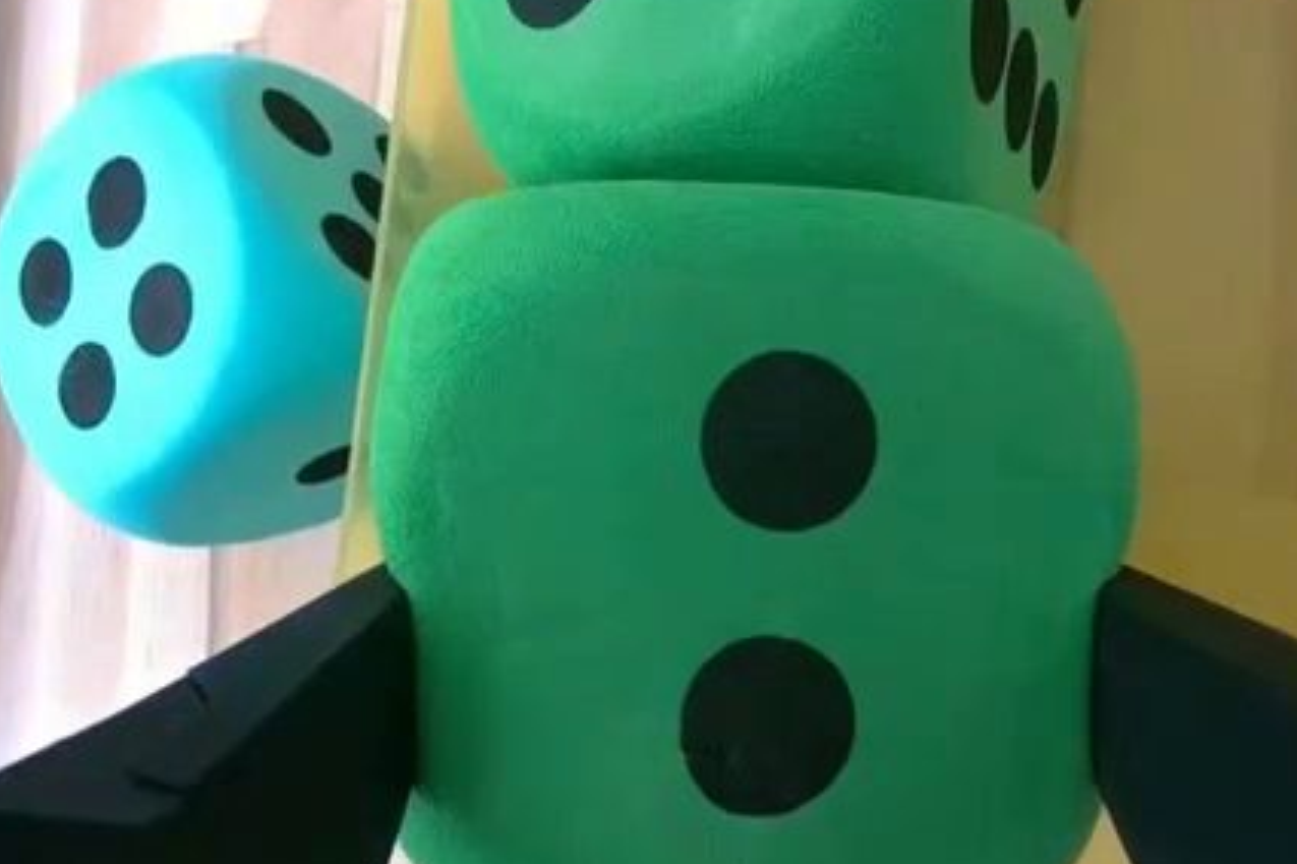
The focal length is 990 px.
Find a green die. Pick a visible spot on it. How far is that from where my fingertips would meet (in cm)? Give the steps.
Where the fingertips would meet: at (753, 588), depth ≈ 11.0 cm
Green die: at (752, 450), depth ≈ 9.0 cm
Ahead = object depth − fingertip depth = 9.0 − 11.0 = -2.0 cm
Right of the fingertips ≈ -0.2 cm
Down from the fingertips ≈ -1.6 cm
Straight-line distance = √(ahead² + right² + down²) = √((-2.0)² + (-0.2)² + (-1.6)²) = 2.6 cm
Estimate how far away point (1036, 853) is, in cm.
9.3
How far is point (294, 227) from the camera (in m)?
0.181
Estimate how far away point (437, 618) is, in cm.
9.2
